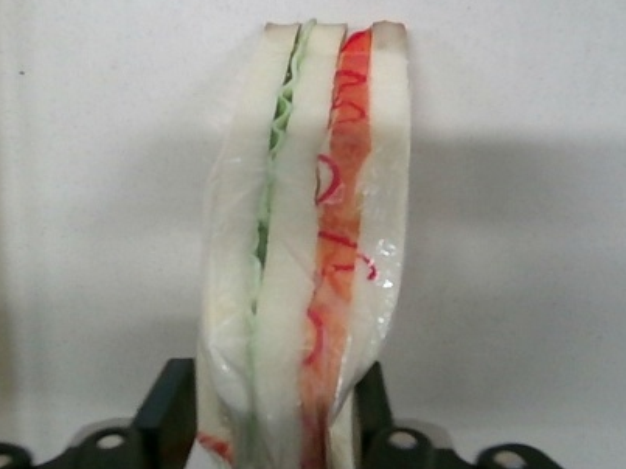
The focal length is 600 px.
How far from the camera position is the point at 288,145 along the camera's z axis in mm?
159

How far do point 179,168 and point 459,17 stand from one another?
4.25 inches

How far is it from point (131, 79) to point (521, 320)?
165mm

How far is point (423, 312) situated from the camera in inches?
8.87

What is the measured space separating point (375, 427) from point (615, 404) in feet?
0.502

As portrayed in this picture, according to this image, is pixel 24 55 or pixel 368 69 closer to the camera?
pixel 368 69

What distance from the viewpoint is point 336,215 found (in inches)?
5.90

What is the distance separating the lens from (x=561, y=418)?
237 millimetres

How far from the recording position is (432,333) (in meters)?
0.227

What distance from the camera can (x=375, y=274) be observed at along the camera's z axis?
0.481 ft

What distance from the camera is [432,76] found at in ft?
0.655

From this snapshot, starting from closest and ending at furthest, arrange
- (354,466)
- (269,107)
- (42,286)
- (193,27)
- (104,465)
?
(104,465)
(354,466)
(269,107)
(193,27)
(42,286)

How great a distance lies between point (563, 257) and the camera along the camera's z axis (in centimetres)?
21.7

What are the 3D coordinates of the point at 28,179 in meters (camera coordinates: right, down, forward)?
(-0.101, -0.020, 0.214)

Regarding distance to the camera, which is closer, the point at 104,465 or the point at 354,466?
the point at 104,465

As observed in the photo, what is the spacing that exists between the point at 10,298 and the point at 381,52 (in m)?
0.161

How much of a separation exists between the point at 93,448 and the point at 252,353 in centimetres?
3.9

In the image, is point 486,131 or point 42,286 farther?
point 42,286

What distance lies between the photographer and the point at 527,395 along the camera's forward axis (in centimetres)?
23.4

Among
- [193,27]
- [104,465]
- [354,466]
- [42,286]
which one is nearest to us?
[104,465]

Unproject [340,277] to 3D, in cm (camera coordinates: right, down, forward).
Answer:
(0.7, 1.0, 14.5)

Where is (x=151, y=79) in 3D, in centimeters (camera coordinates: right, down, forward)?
(-5.5, -5.3, 20.2)

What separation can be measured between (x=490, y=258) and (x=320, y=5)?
107 mm
